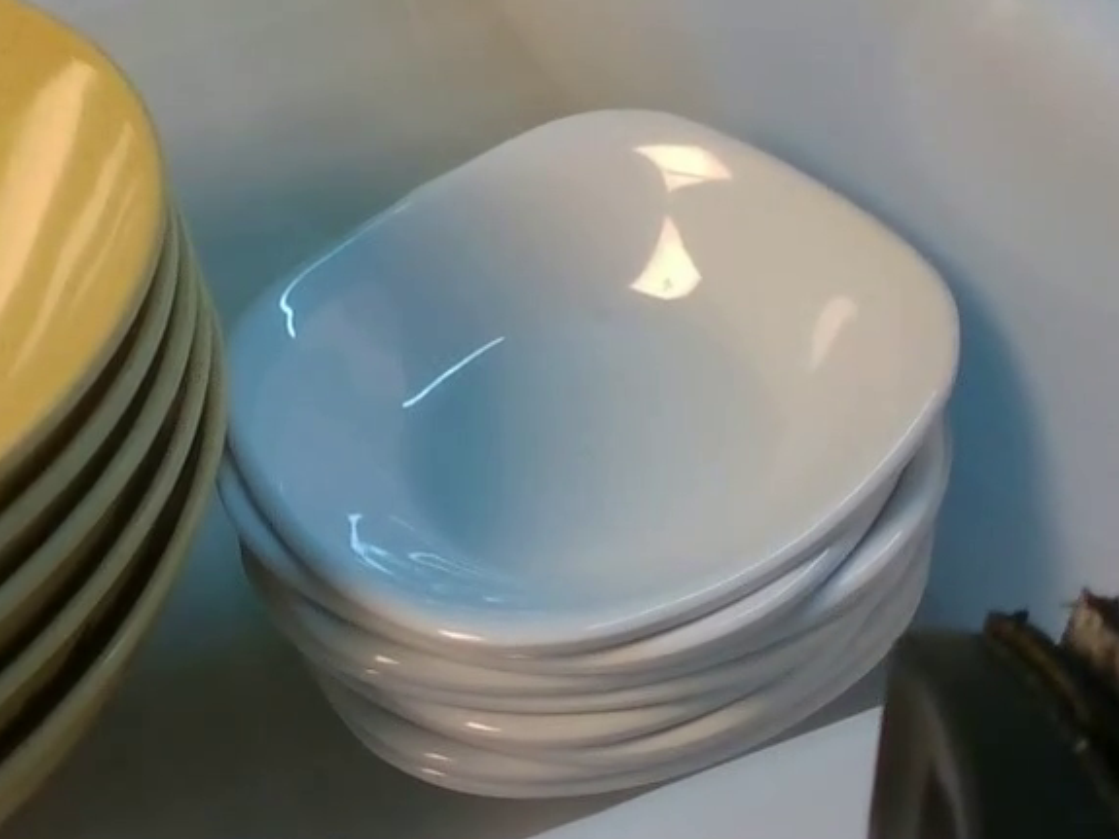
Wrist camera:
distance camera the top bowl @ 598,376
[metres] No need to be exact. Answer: 0.35
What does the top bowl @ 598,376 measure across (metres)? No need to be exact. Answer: 0.13
